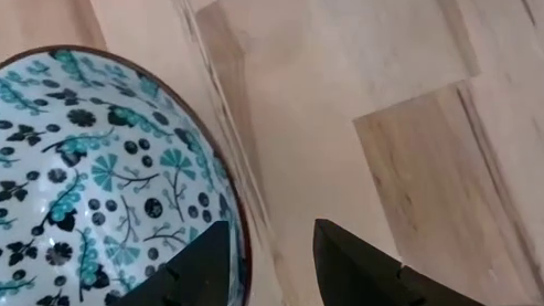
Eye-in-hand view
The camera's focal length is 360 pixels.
<question>Could you tell me how far to the left or right the speckled bowl seen at (86, 183) is from the fingers? Measure in millimeters. Just the number. Use signs: + is right.</question>
<answer>-77</answer>
